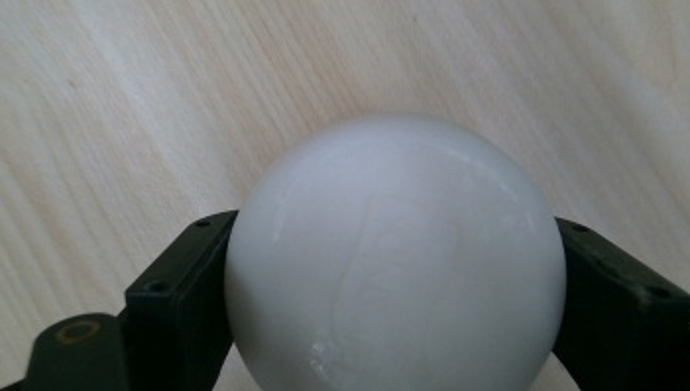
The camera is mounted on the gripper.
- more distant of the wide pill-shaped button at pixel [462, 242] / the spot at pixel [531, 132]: Wide pill-shaped button not visible.
- smooth white ball position in the image: [396, 274]
